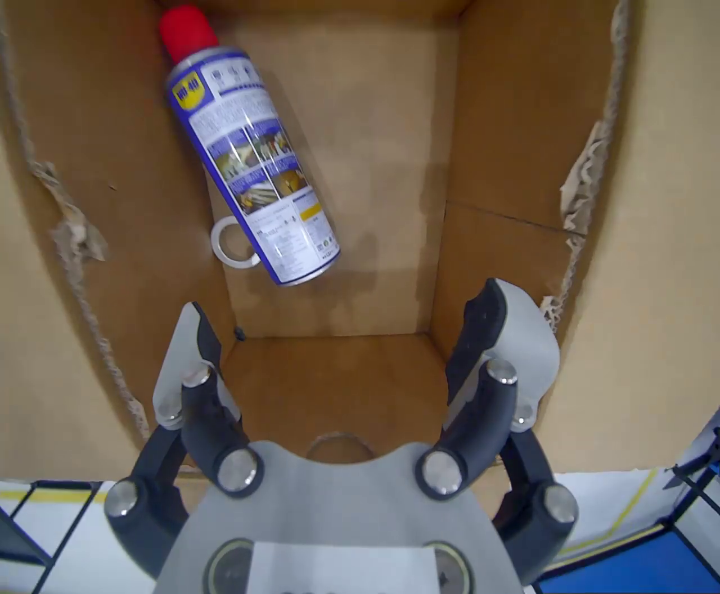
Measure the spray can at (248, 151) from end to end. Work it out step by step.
Actual size ≈ 20.1 cm
Endpoints: (169, 10), (318, 274)
Size in the image = √((318 - 169)² + (274 - 10)²) = 303 px
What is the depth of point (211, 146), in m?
0.172
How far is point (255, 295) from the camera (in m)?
0.284
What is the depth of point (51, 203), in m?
0.103
